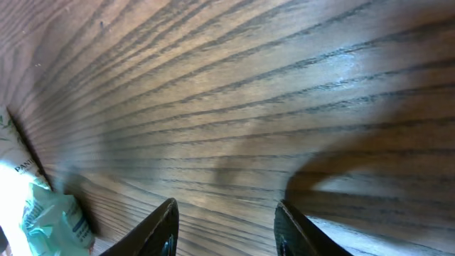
Treating the image as a 2D array with row 0 at the bottom, is the teal packet at [54, 225] in a lower-numbered row than the white tube?
A) no B) yes
B)

To crop the white tube out of the photo while keeping the teal packet at [54, 225], which edge should you trim from: top or bottom?
A) top B) bottom
A)

If a marble started at the white tube and rolled straight toward the left edge of the photo, would it cross the photo's centre line?
A) yes B) no
B)

